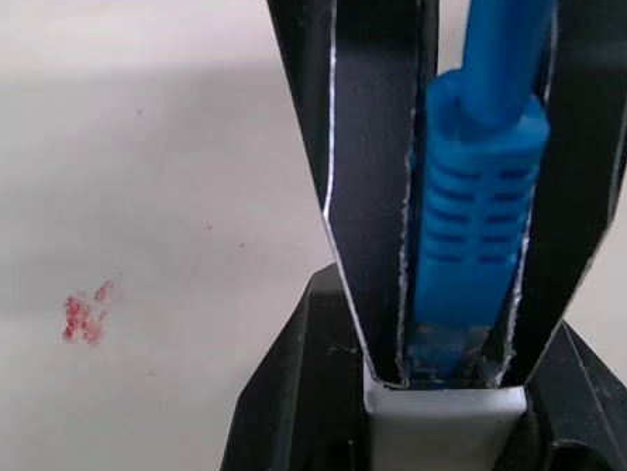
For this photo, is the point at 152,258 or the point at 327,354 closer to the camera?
point at 327,354
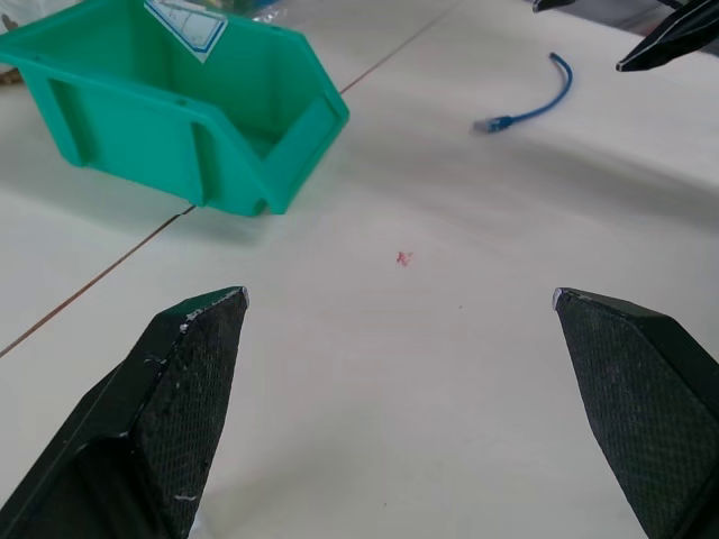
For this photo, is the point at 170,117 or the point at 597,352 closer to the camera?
point at 597,352
